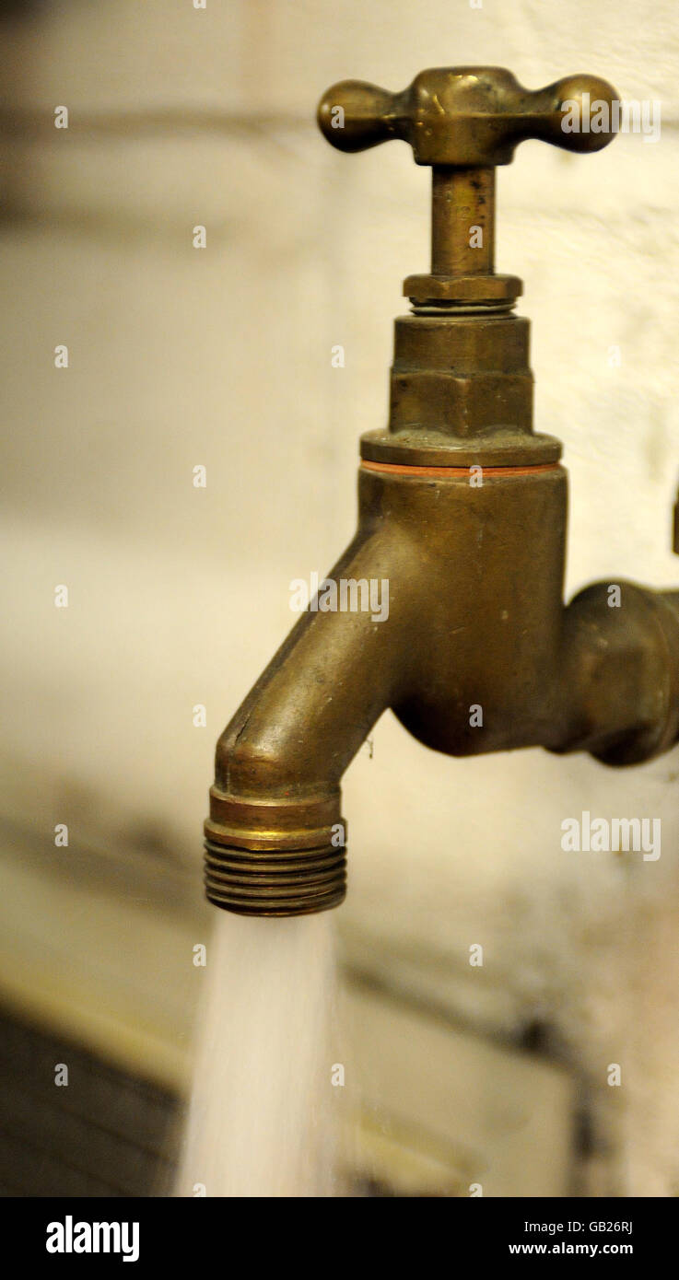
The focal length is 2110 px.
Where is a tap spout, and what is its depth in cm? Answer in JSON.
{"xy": [309, 736], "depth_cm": 38.9}
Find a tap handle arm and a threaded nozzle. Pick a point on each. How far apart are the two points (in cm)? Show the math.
Tap handle arm: at (469, 115), depth ≈ 39.2 cm
Threaded nozzle: at (275, 879), depth ≈ 38.7 cm
Offset across the image ≈ 14.6 cm
Depth offset = 39.2 − 38.7 = 0.5 cm
Straight-line distance = √(offset across the image² + depth offset²) = √(14.6² + 0.5²) = 14.6 cm
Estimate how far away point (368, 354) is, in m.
0.56
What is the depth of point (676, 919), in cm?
50.6
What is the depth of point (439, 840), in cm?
55.9
